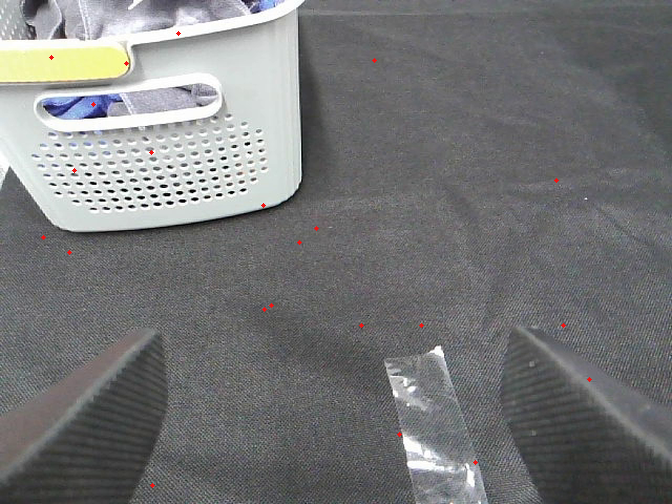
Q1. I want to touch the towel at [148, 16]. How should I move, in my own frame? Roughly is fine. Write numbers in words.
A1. left sixteen centimetres, then up eight centimetres, then forward forty-one centimetres

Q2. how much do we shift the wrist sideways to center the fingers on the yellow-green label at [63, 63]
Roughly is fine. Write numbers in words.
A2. left sixteen centimetres

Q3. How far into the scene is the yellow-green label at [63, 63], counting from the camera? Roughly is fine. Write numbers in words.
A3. thirty-one centimetres

